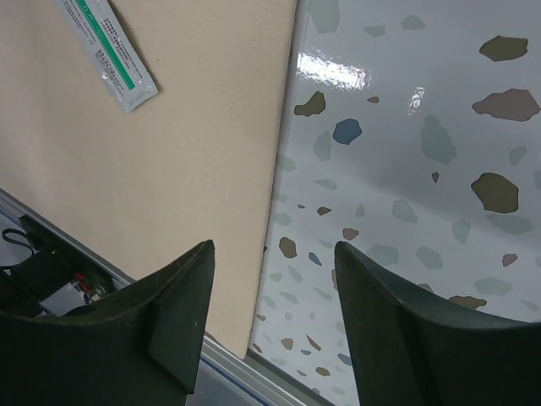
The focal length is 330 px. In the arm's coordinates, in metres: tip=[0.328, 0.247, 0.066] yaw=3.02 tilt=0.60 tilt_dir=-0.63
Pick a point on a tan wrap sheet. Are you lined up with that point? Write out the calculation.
Tan wrap sheet: at (149, 182)
Going straight down, the gripper lands at: (326, 192)
Error right in the picture ≈ -0.154 m
Error up in the picture ≈ -0.038 m (as if seen from straight overhead; perspective puts the point's pixel above the landing spot)
Picture right, in the arm's axes = (cos(yaw), sin(yaw)) = (cos(3.02), sin(3.02)) = (-0.993, 0.121)
Picture up, in the arm's axes = (-sin(yaw), cos(yaw)) = (-0.121, -0.993)
Move = error right × picture right + error up × picture up = -0.154 × (-0.993, 0.121) + (-0.038) × (-0.121, -0.993) = (0.158, 0.019) m
Target = tip + move = (0.328, 0.247) + (0.158, 0.019) = (0.486, 0.266) m
Distance to move = √(0.158² + 0.019²) = 0.159 m
Lined up (within 0.02 m)? 0.159 ≥ 0.02, so no
